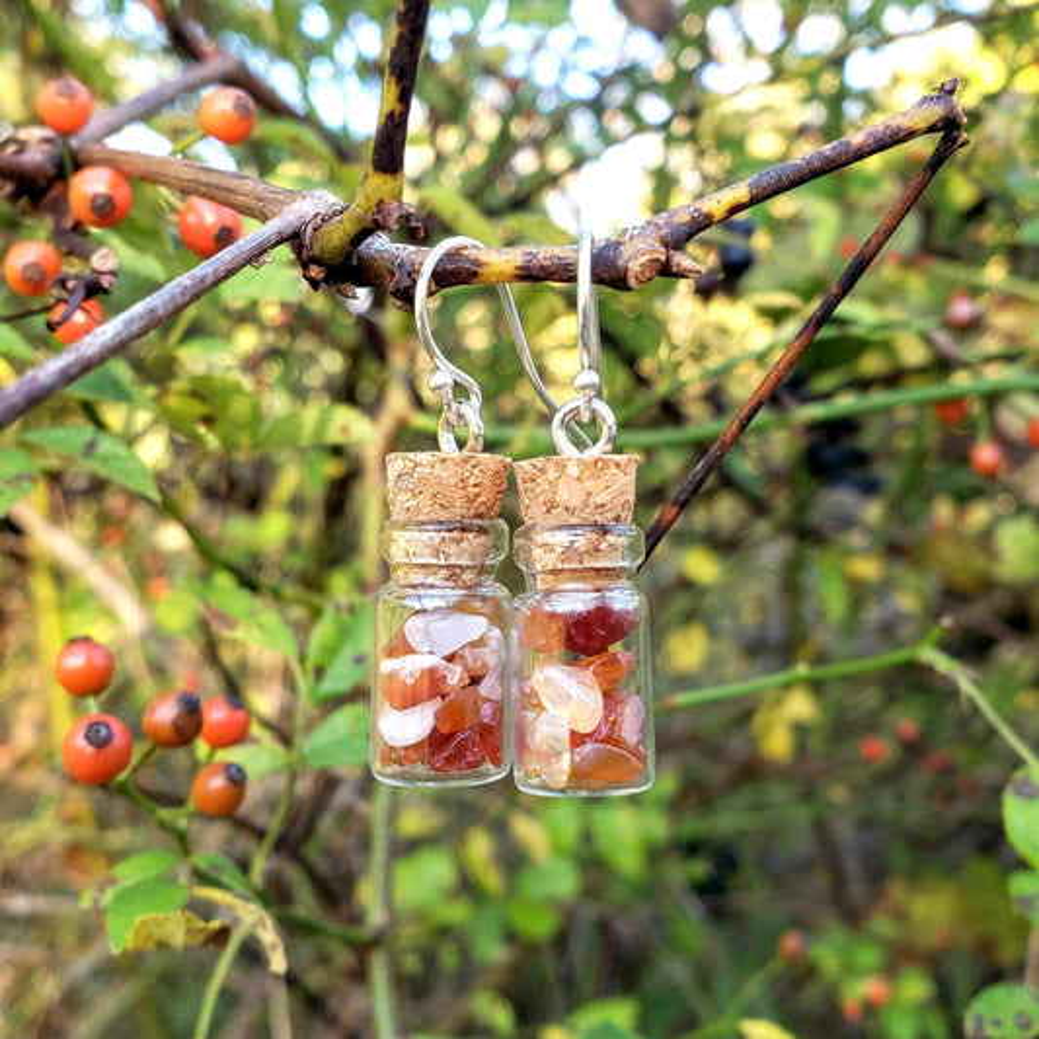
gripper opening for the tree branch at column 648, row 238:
0.3 cm
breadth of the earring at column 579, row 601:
1.0 cm
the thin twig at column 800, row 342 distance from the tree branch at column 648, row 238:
2.0 cm
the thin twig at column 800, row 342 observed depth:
12.4 cm
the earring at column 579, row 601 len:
4.3 cm
